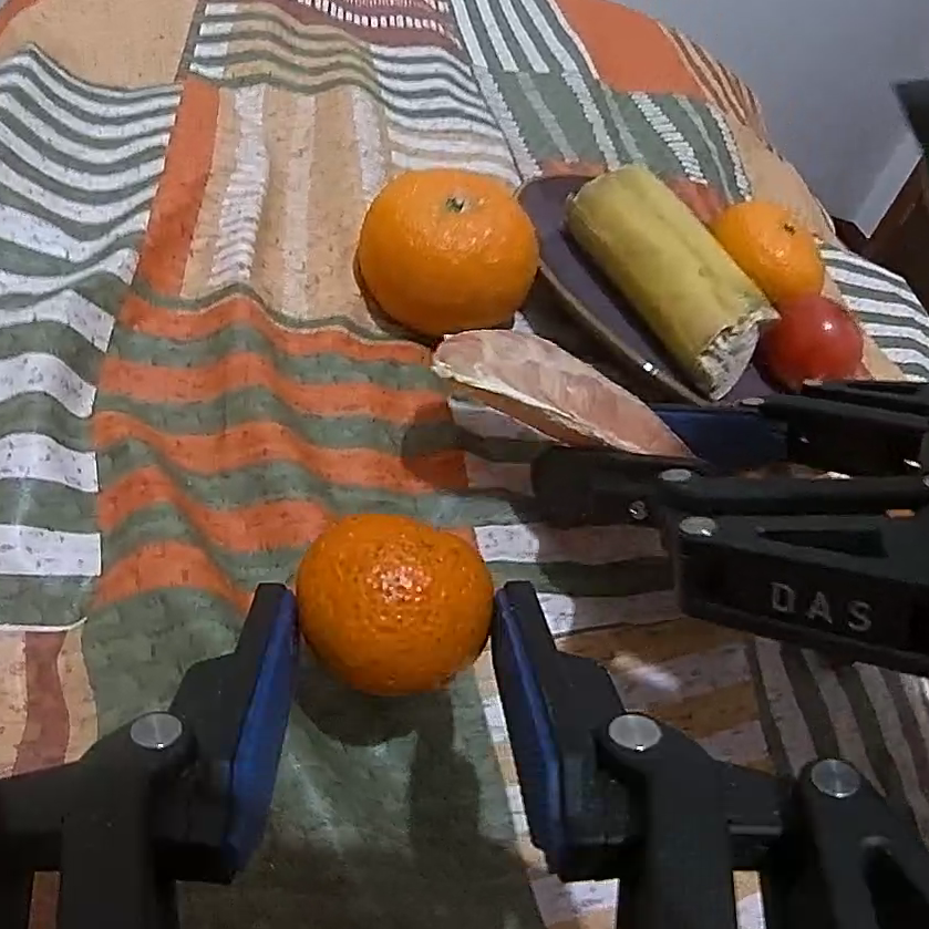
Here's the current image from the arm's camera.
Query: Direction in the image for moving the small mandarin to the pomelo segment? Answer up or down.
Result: Up
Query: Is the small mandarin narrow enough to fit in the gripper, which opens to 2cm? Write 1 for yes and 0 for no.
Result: 0
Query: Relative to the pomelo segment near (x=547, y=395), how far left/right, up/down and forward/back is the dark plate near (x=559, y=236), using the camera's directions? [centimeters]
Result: Right by 3.2cm, up by 7.6cm, forward by 11.2cm
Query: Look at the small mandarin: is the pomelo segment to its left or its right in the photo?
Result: Right
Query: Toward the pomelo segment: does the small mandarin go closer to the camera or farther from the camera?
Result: Farther
